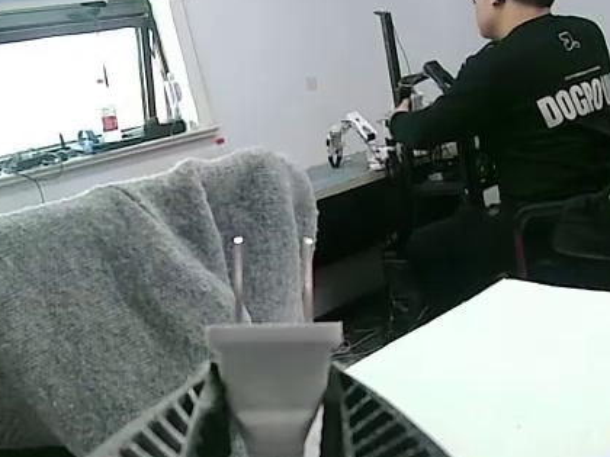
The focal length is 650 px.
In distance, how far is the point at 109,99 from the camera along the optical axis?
117.41 inches

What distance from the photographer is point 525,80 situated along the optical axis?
1663 millimetres

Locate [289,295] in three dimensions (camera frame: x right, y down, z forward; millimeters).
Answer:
(-12, 51, 494)

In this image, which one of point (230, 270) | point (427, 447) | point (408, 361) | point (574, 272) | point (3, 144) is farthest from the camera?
point (3, 144)

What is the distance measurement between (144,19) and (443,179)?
1.692 m

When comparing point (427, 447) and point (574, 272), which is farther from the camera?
point (574, 272)

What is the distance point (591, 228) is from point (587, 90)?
0.376m

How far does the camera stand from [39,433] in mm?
402

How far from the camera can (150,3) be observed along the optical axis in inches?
118.73

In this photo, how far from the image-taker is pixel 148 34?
3.043 meters

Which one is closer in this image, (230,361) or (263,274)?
(230,361)

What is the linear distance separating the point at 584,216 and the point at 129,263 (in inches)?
54.08

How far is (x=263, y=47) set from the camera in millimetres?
3294

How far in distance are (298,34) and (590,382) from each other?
3.040 m

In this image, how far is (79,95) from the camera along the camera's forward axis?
114.80 inches

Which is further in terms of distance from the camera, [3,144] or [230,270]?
[3,144]

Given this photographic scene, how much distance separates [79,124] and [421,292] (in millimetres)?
1750

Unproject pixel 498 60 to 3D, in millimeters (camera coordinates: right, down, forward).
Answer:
(483, -419, 1684)

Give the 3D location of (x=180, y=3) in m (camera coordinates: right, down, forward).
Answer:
(-0.578, -1.043, 3.088)

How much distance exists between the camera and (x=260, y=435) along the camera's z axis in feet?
0.390

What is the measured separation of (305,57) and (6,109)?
1.461 meters

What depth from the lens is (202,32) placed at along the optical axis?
10.301 feet

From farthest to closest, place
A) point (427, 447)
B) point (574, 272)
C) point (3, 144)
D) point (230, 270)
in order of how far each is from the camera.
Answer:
point (3, 144) → point (574, 272) → point (230, 270) → point (427, 447)
